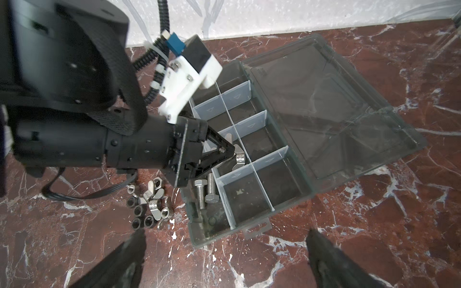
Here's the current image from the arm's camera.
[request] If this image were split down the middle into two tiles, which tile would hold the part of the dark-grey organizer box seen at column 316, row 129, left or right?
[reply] Right.
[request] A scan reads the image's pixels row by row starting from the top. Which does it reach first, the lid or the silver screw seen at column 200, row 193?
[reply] The lid.
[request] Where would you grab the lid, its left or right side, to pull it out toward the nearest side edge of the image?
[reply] Right.
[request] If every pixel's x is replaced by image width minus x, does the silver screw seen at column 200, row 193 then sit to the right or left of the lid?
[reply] Right.
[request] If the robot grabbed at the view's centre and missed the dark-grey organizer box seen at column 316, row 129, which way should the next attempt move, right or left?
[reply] Right.
